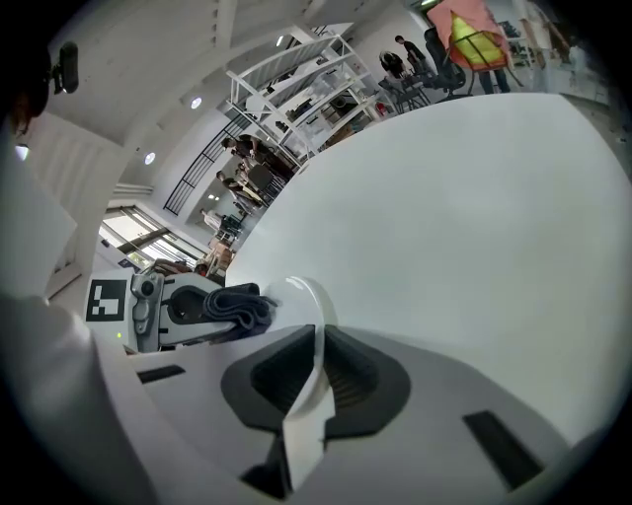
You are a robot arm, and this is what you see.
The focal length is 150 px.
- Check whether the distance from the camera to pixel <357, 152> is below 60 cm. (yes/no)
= Yes
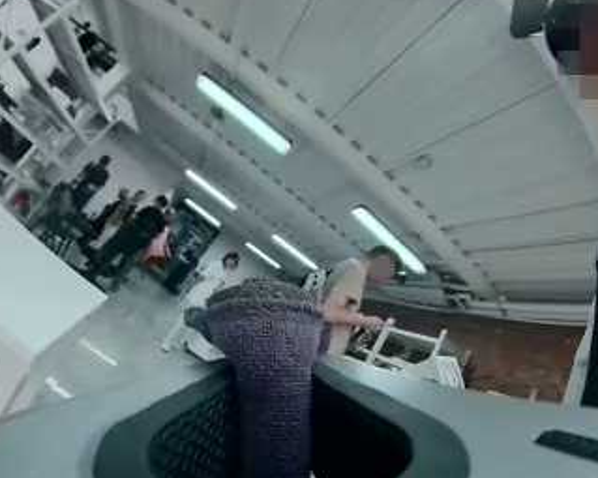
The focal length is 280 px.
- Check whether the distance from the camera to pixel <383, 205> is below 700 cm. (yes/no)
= Yes
